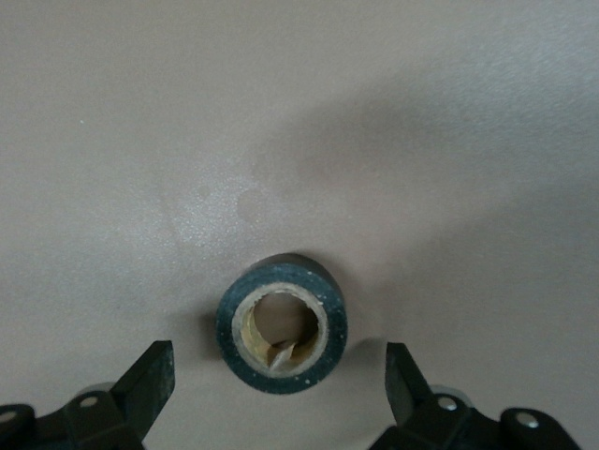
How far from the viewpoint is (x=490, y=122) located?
13.8 cm

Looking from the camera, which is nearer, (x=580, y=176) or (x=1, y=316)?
(x=580, y=176)

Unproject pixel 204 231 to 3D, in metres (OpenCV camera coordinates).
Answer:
(-0.042, 0.001, 0.155)

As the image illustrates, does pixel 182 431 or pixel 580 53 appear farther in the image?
pixel 182 431

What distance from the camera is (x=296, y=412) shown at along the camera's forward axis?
16.4cm

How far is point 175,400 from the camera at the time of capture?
0.553 ft

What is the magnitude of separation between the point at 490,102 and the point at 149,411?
0.17m

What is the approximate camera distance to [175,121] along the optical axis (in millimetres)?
150

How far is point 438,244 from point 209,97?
11.1 centimetres

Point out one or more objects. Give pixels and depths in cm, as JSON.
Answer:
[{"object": "black tape roll", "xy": [282, 322], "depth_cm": 15.5}]

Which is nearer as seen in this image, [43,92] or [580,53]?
[580,53]

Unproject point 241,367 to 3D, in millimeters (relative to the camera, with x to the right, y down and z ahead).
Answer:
(-24, 54, 141)

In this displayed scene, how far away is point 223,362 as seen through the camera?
163 millimetres

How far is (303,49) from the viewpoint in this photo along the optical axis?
0.462 ft

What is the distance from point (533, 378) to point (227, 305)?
0.13 meters

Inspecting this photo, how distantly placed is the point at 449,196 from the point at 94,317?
0.541ft

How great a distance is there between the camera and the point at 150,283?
0.16 meters

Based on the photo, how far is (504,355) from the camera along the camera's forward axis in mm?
151
